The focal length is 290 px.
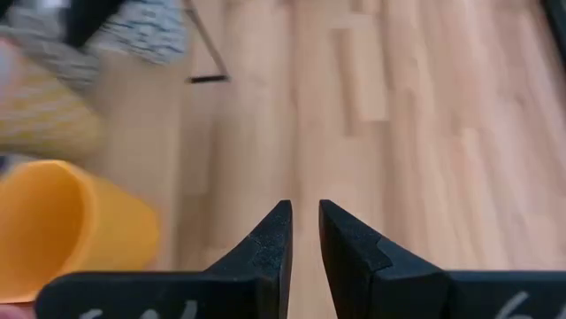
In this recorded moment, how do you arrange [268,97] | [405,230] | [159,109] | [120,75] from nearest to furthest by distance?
[159,109] < [120,75] < [405,230] < [268,97]

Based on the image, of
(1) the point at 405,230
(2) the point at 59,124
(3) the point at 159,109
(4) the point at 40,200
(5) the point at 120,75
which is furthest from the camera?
(1) the point at 405,230

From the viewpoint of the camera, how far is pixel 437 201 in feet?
1.264

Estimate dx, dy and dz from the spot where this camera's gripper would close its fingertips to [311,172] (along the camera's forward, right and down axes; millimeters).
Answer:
(311, 35, -2)

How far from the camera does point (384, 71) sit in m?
0.457

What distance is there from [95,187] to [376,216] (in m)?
0.328

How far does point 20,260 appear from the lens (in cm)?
19.9

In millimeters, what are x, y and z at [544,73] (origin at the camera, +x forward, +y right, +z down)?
(424, 393, -131)

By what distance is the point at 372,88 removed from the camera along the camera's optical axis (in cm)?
45.0

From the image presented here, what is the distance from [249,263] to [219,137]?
1.348 ft

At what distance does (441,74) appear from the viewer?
1.453ft

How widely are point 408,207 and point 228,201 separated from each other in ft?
0.826

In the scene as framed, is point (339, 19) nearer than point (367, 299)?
No

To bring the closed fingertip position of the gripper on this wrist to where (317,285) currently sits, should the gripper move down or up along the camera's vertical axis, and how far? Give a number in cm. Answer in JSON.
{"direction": "down", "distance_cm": 14.3}

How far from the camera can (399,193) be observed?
39.5 centimetres

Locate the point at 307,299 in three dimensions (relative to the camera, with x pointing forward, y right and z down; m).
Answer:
(0.368, 0.034, 0.177)

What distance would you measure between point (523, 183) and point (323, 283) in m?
0.297

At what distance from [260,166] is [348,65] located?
220mm

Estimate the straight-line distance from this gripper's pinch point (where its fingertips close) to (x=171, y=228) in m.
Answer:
0.202

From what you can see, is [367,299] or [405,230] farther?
[405,230]

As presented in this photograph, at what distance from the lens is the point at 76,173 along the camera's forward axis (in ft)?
0.626

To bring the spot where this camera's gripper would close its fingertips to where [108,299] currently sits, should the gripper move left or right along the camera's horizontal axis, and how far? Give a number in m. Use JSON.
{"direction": "left", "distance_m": 0.032}

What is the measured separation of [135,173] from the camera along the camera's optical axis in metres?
0.290

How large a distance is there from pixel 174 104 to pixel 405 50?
372 millimetres

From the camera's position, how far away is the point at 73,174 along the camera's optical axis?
19.2 cm

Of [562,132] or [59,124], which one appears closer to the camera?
[59,124]

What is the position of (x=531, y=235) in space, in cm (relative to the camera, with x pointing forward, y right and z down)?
(35.9, 31.6, 9.3)
